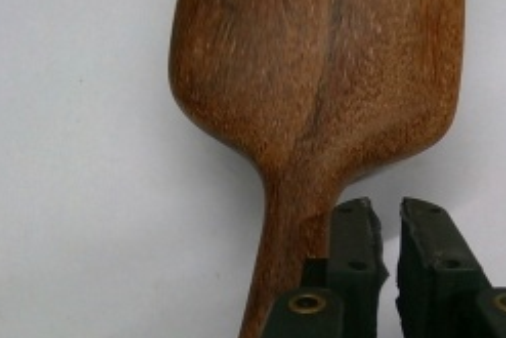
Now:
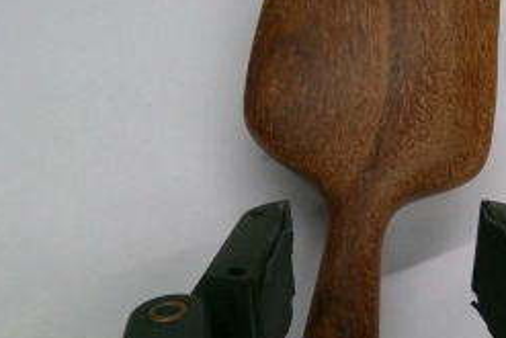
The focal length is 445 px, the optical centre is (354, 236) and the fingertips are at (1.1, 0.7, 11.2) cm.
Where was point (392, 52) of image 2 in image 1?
out of view
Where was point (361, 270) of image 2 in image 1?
[302, 255]
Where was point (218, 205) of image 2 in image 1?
[158, 188]
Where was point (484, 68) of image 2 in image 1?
[447, 11]
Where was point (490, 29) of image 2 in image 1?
out of view
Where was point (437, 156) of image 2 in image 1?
[390, 118]
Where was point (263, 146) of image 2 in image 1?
[190, 117]
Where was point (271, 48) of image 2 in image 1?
[195, 2]
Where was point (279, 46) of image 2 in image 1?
out of view
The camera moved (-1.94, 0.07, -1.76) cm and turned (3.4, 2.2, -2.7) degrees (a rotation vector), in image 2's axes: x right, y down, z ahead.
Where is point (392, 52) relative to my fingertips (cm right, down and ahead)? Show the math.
In image 1: out of view, so can't triangulate
Estimated depth ~ 13.9 cm
Right of the camera = (x - centre x) * depth / focal length = (392 - 354) * 13.9 / 445 = 1.2 cm
Down from the camera = (y - centre y) * depth / focal length = (52 - 236) * 13.9 / 445 = -5.7 cm
From the fingertips = (right, down, depth) - fingertips = (1.2, -5.7, 13.9) - (1.1, 0.7, 11.2) = (0.1, -6.4, 2.7) cm
Would the fingertips close on that exact spot? no
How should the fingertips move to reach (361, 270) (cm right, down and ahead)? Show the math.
In image 1: (302, 255)
Lens distortion: small
Corrected for the turn = (302, 255) rotated by (-3.4, -2.2, 2.7) degrees = (283, 279)
Disparity in x = 283 - 361 = -78 px
Pixels from centre = 283 - 354 = -71 px
Depth = (focal length * move right - pixels from centre * move ahead) / disparity = (445 * (-1.94) - (-71) * (-1.76)) / (-78) = (-863.3 - 124.96) / (-78) = -988.26 / (-78) = 12.7 cm
Right of the camera = (x - centre x) * depth / focal length = (361 - 354) * 12.7 / 445 = 0.2 cm
Down from the camera = (y - centre y) * depth / focal length = (270 - 236) * 12.7 / 445 = 1.0 cm
From the fingertips = (right, down, depth) - fingertips = (0.2, 1.0, 12.7) - (1.1, 0.7, 11.2) = (-0.9, 0.3, 1.5) cm
Would the fingertips close on that exact spot? maybe
